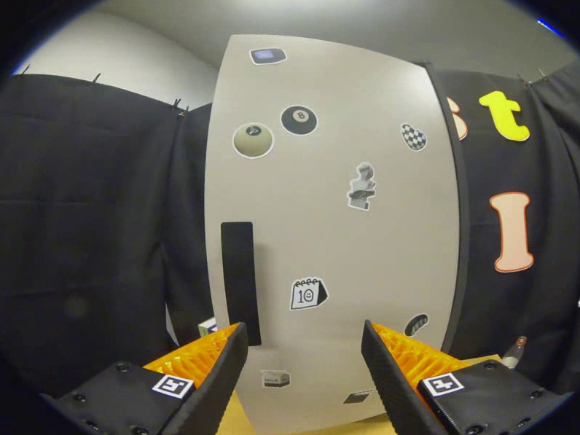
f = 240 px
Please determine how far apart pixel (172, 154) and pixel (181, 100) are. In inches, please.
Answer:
26.3
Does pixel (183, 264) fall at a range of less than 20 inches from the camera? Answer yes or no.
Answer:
no
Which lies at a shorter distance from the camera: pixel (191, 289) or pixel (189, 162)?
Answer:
pixel (191, 289)
